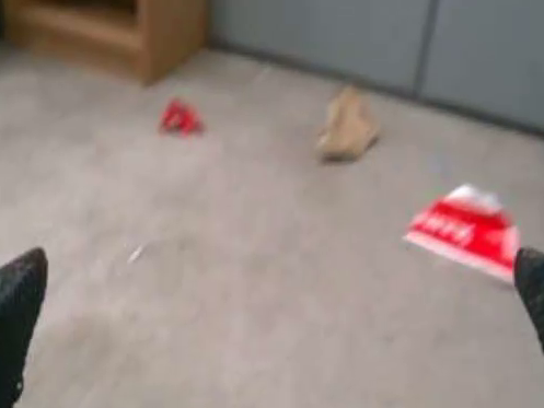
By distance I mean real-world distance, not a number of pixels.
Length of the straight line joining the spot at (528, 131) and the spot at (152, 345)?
That's roughly 41.6 inches.
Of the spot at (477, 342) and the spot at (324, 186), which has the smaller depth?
The spot at (477, 342) is nearer the lens.
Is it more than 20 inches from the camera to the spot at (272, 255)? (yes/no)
Yes
